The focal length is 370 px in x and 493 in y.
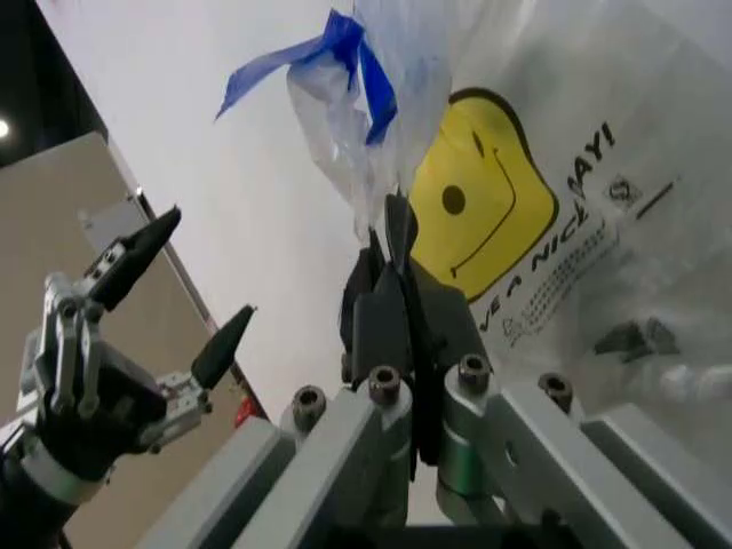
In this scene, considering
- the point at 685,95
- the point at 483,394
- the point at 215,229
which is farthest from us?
the point at 215,229

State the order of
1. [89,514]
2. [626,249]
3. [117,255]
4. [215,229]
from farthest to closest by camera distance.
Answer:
[89,514] → [215,229] → [626,249] → [117,255]

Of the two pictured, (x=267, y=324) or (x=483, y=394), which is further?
(x=267, y=324)

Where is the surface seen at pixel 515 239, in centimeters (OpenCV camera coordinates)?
(14.4, -2.7, 35.4)

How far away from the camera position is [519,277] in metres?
0.358

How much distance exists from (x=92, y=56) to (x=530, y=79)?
0.969 metres

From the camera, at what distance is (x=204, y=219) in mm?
808

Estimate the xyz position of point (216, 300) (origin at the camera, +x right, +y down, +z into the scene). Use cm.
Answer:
(-36.5, 4.1, 91.6)

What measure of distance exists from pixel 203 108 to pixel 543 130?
0.579 meters

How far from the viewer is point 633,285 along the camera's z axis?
332mm

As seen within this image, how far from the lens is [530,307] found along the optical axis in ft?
1.171

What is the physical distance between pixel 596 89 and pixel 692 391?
8.69 inches

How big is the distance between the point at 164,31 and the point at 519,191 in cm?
64.3

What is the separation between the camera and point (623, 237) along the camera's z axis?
1.051ft

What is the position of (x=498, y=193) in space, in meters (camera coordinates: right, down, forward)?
(0.127, -0.060, 0.351)

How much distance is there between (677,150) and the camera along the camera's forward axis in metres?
0.274

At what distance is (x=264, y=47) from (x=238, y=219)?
276 millimetres

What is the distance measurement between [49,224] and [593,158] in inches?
94.95

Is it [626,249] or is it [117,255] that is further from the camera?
[626,249]

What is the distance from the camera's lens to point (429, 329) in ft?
0.356

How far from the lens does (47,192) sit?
1.939 meters

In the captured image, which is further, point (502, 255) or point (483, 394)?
point (502, 255)

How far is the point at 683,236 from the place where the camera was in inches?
11.51
